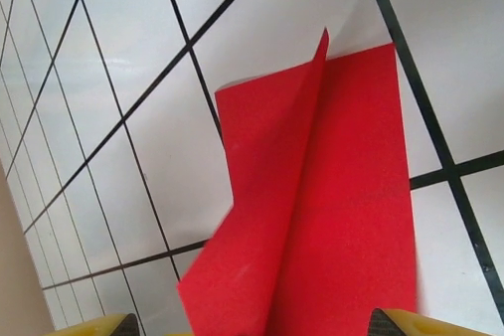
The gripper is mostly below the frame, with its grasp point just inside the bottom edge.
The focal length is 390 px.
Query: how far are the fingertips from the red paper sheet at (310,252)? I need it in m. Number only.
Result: 0.080
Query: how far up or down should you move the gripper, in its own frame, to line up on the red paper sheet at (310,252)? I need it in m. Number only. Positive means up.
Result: -0.028
